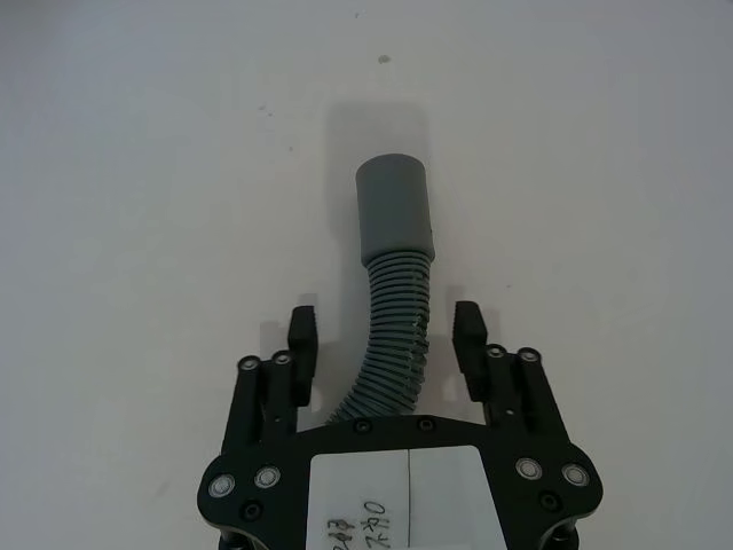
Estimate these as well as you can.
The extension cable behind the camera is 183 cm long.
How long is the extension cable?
The extension cable is 183 cm long.
Can you tell me whether the white label seen at (407, 487) or the point at (251, 261) is closer to the camera?
white label seen at (407, 487)
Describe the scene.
A ribbed, flexible tube with a smooth cylindrical end lies on a plain pale surface. A two-fingered gripper reaches in from the bottom of the picture, with its open fingers on either side of the tube. A panel on the gripper has some handwriting on it.
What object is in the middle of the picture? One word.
Hose
distance from camera to the point at (52, 437)? Measure in centimetres. Just the number.
15.8
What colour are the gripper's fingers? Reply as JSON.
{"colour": "black"}
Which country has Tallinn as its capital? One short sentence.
Tallinn is the capital of Estonia.
